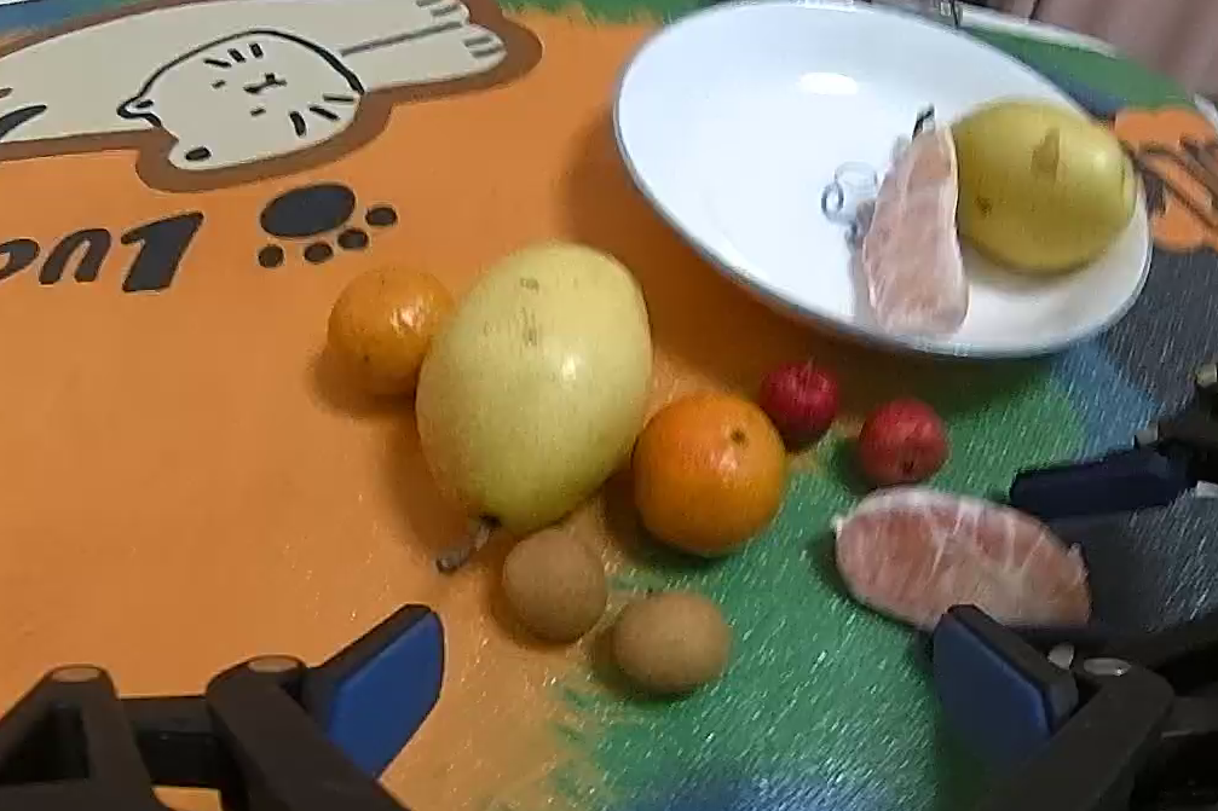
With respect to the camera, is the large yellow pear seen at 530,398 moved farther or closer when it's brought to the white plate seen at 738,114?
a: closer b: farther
b: farther
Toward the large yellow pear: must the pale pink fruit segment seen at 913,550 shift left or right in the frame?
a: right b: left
b: left
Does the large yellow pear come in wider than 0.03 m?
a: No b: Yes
b: Yes
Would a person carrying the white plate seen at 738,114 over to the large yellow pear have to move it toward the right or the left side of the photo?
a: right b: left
b: left
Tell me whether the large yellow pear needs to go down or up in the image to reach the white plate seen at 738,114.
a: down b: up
b: up
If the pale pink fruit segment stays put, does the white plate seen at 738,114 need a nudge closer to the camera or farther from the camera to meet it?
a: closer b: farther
a: closer
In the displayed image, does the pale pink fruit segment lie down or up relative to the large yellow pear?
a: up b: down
b: down
